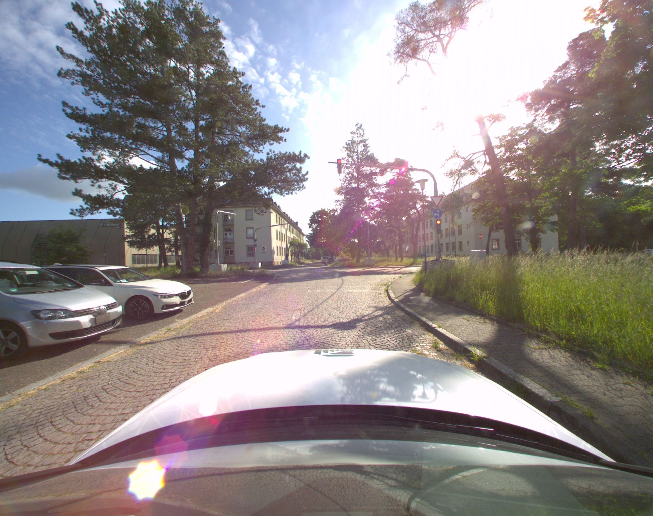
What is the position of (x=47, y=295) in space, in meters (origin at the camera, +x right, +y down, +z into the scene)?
(-5.28, 0.72, 4.55)

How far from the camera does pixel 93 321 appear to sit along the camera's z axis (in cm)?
462

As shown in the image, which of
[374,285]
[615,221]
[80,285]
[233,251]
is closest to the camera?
[80,285]

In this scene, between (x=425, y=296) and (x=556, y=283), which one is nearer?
(x=556, y=283)

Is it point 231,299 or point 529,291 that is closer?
point 529,291

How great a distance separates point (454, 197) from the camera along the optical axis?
17.9 m

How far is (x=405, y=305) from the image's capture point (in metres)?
7.28

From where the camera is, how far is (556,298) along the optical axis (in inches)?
179

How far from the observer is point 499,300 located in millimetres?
5366

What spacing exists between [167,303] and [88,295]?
1.97 meters

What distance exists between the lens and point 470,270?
26.8 ft

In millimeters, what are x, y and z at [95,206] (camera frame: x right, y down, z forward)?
(-14787, -3074, 15354)

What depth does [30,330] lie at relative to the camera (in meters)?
4.07

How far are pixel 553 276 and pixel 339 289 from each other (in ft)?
25.6

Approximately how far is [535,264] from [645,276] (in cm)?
191

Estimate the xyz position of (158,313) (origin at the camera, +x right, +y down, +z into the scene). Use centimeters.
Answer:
(-467, 151, 660)

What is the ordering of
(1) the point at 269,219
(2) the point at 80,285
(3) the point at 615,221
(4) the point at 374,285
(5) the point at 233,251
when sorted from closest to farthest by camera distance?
(2) the point at 80,285, (4) the point at 374,285, (1) the point at 269,219, (5) the point at 233,251, (3) the point at 615,221

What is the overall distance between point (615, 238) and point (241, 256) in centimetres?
8857

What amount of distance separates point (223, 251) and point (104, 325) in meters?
45.7

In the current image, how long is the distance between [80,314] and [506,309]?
8.27m

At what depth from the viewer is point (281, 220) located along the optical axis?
189 ft

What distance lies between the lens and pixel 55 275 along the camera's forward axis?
213 inches

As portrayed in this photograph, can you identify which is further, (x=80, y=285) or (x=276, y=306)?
(x=276, y=306)
